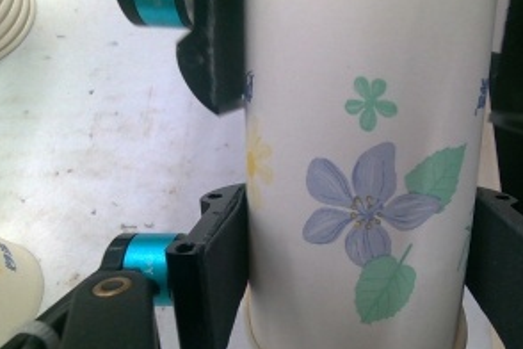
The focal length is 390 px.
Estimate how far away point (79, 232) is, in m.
0.183
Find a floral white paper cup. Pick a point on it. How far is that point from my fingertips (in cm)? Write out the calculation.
Where the fingertips would meet: pixel (353, 233), depth ≈ 11.4 cm
Floral white paper cup: pixel (369, 61), depth ≈ 6.0 cm
Ahead = object depth − fingertip depth = 6.0 − 11.4 = -5.4 cm
Right of the fingertips ≈ -0.2 cm
Down from the fingertips ≈ -3.0 cm
Straight-line distance = √(ahead² + right² + down²) = √((-5.4)² + (-0.2)² + (-3.0)²) = 6.2 cm
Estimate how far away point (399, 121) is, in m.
0.064
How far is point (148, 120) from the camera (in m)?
0.200
